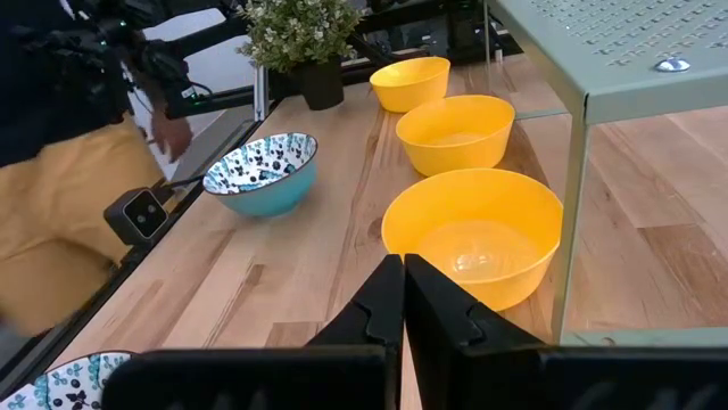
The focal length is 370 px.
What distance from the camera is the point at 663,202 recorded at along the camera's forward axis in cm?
28.1

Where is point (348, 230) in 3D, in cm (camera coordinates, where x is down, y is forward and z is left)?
(2.3, 34.8, 2.0)

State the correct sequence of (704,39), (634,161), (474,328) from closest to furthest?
(474,328) < (704,39) < (634,161)

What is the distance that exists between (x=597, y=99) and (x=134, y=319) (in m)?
0.367

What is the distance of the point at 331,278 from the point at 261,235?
11.3 centimetres

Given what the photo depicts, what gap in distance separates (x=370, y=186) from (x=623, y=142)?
254 millimetres

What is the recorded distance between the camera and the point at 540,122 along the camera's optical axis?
0.426 m

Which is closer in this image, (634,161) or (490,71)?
(634,161)

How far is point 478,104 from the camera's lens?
41.3cm

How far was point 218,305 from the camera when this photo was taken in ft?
1.004

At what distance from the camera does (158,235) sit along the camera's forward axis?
0.415 metres

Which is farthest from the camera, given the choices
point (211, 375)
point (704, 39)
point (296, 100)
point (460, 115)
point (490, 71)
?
point (296, 100)

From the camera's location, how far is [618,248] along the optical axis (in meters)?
0.256

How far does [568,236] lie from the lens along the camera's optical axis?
0.163 metres

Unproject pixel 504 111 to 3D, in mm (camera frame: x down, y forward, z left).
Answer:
(-97, 377, -138)

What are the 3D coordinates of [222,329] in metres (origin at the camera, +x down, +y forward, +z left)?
(0.096, 0.283, 0.114)

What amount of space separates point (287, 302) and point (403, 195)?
0.409ft

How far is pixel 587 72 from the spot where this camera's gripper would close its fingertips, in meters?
0.100

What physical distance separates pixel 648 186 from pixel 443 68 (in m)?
0.337

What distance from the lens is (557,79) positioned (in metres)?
0.148

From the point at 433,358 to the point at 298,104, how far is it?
0.682 metres

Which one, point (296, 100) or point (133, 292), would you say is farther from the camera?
point (296, 100)

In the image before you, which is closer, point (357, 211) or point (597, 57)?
point (597, 57)

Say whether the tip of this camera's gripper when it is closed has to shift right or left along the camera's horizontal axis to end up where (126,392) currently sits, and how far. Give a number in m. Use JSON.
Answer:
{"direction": "left", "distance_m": 0.034}

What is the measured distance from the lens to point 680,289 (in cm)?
22.1

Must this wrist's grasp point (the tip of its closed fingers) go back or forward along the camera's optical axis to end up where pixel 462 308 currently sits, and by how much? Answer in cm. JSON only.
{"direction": "back", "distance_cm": 3.9}

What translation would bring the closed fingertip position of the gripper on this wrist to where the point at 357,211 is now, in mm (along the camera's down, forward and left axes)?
(-13, 259, 23)
